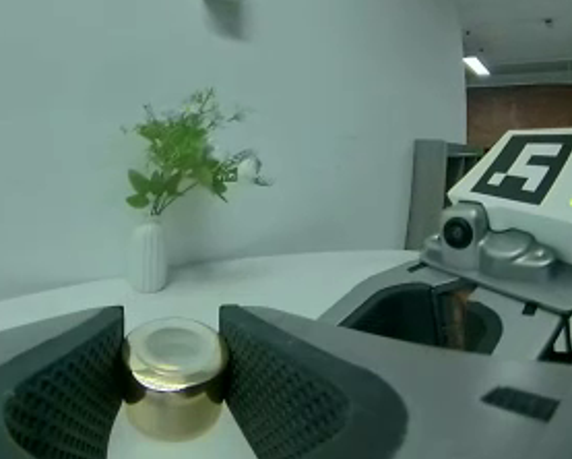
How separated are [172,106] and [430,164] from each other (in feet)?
3.893

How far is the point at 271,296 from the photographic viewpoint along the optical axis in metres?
0.564

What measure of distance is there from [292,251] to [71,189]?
1.938 ft

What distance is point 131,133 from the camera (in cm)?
47.4

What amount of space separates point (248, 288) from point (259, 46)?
530mm

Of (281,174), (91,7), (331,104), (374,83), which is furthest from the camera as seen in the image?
(374,83)

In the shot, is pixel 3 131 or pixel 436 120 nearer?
pixel 3 131

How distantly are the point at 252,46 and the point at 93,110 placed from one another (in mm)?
403

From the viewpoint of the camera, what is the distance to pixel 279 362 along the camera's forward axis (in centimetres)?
9.0

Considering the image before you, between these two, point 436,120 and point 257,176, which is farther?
point 436,120

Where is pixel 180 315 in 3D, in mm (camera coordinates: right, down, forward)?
(-150, 134, 456)

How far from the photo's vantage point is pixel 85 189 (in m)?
0.437

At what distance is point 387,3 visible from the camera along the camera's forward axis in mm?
1087

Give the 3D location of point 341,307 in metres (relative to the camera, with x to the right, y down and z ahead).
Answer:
(0.035, 0.047, 0.202)

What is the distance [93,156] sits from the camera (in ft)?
1.424

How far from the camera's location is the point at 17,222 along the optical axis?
0.364 metres

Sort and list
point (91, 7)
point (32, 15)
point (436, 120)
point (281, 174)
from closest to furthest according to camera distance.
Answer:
point (32, 15)
point (91, 7)
point (281, 174)
point (436, 120)

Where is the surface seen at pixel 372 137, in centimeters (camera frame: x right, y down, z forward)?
(31.1, -30.6, 109.7)

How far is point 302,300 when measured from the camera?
0.565 metres

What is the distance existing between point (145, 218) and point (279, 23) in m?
0.582

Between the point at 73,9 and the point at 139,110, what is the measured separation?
0.215 metres

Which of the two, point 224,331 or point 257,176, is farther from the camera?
point 257,176

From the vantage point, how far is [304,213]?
883mm
